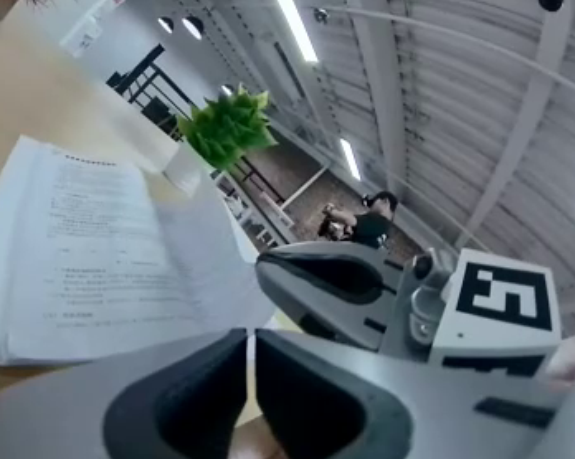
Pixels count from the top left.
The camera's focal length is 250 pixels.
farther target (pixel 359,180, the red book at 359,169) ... No red book in this image.
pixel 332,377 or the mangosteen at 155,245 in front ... Not in view.
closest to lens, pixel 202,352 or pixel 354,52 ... pixel 202,352
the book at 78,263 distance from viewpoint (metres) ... 0.15
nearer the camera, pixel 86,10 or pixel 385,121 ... pixel 86,10
